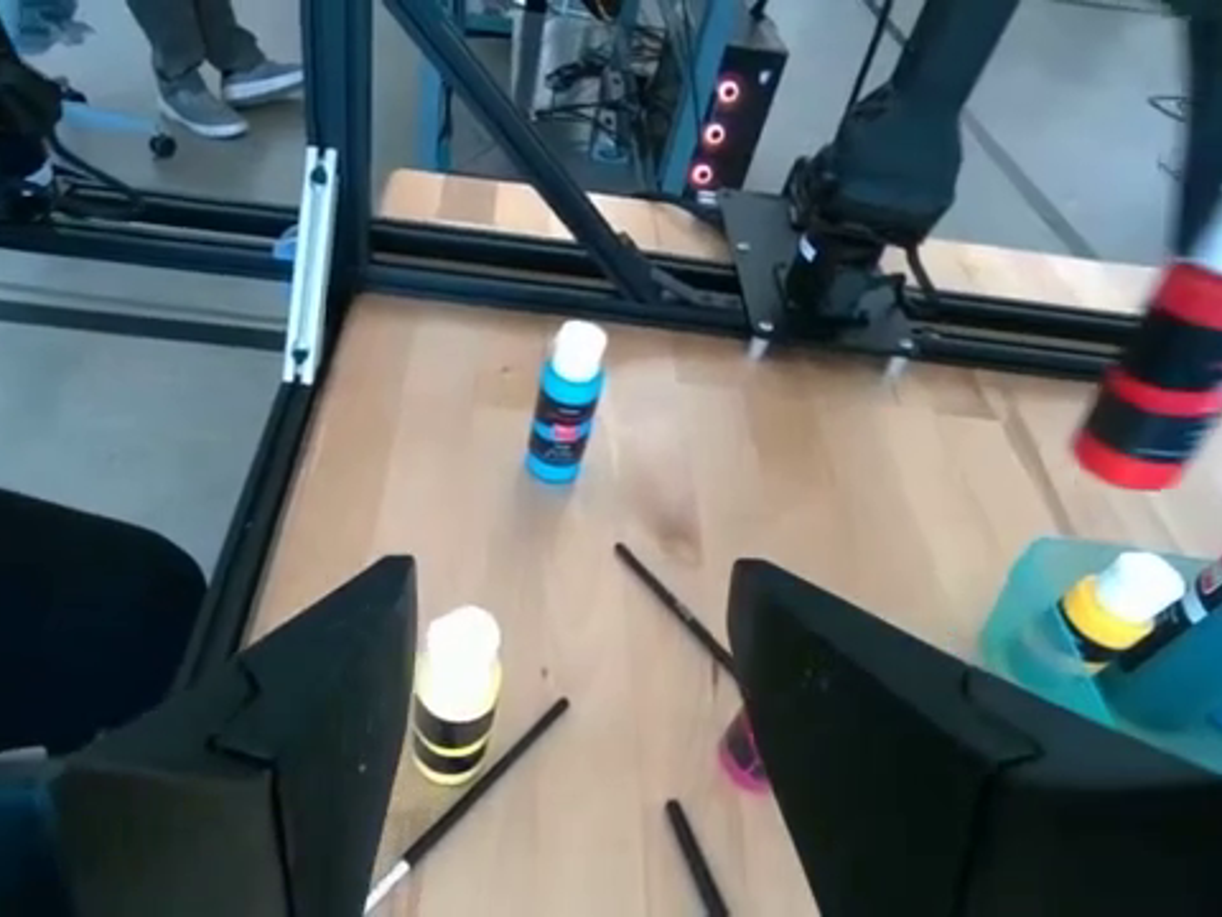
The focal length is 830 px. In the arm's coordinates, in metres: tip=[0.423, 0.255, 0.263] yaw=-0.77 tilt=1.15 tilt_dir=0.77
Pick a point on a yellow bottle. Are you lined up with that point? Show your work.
Yellow bottle: pixel (454, 689)
Going straight down, the gripper lands: below the picture
Offset right in the picture ~ -0.015 m
Offset up in the picture ~ 0.093 m
Picture right, in the arm's axes = (cos(yaw), sin(yaw)) = (cos(-0.77), sin(-0.77)) = (0.718, -0.696)
Picture up, in the arm's axes = (-sin(yaw), cos(yaw)) = (0.696, 0.718)
Move = offset right * picture right + offset up * picture up = -0.015 * (0.718, -0.696) + 0.093 * (0.696, 0.718) = (0.054, 0.077) m
Goal = tip + move = (0.423, 0.255) + (0.054, 0.077) = (0.477, 0.332) m
Length of the move = sqrt(0.054**2 + 0.077**2) = 0.094 m
Lined up (within 0.02 m)? 0.094 >= 0.02, so no
